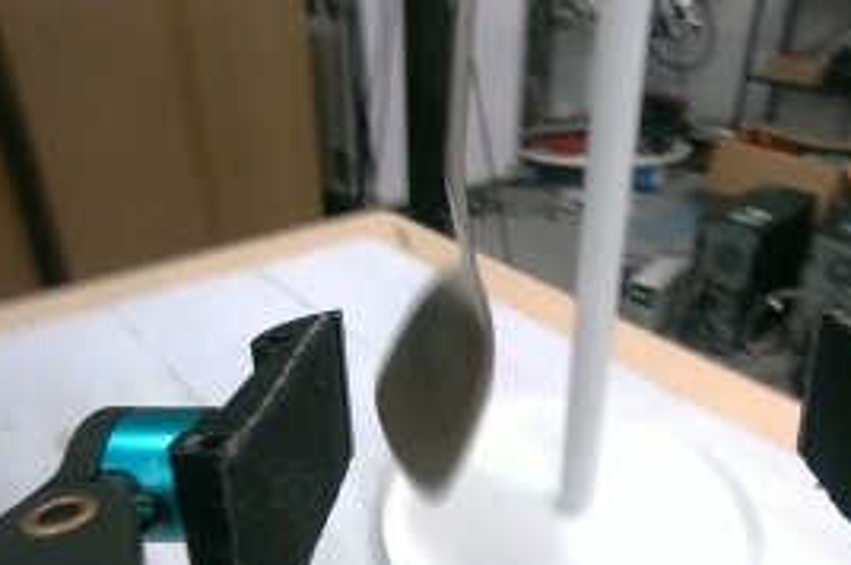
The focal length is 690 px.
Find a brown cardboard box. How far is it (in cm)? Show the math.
Position in the image: (150, 36)
Endpoints: (24, 114), (305, 44)
Apparent size = √((305 - 24)² + (114 - 44)²) = 290 px
True size ≈ 74.4 cm
Distance from the camera = focal length · true size / apparent size = 690 · 74.4 / 290 = 177.0 cm
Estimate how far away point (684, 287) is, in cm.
199.4
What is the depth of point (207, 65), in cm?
182.8
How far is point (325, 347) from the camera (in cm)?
9.5
